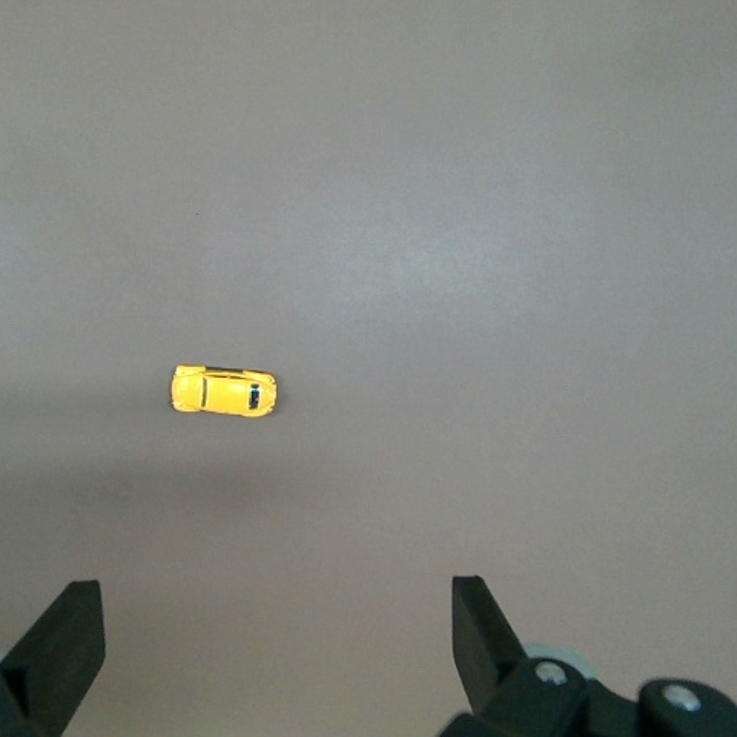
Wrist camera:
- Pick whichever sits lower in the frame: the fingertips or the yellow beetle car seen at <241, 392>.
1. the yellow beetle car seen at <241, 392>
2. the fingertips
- 2
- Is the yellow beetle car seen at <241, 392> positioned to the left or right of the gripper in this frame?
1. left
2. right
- 1
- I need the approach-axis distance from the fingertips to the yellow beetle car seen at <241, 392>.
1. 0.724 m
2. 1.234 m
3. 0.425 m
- 3
